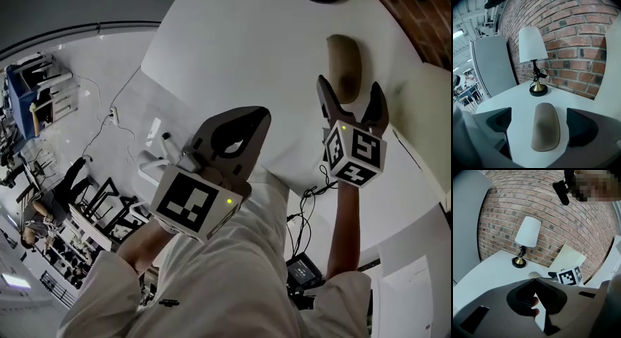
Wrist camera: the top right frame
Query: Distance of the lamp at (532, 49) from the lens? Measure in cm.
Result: 18.6
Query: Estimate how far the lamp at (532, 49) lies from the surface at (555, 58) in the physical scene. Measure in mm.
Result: 161
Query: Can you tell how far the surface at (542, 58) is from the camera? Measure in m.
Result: 0.228
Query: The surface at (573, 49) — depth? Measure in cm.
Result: 18.3
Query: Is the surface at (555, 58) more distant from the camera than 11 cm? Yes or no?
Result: Yes.
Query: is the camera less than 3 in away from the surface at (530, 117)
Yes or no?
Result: No.
